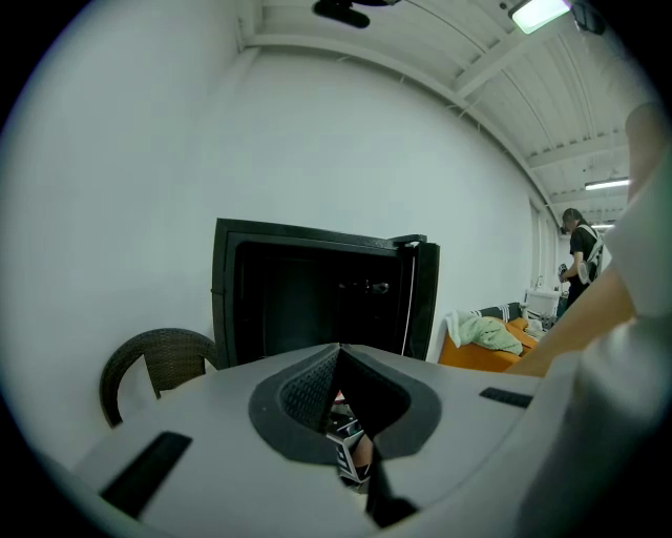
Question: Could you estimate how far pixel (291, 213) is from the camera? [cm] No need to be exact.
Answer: 75

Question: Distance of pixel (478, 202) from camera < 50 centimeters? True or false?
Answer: false

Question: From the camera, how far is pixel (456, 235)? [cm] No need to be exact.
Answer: 105

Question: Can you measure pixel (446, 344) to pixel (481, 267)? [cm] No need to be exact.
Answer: 77

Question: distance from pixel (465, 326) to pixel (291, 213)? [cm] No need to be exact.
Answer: 131

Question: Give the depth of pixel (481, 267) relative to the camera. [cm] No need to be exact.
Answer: 117

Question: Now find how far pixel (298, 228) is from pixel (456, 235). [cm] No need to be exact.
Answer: 127

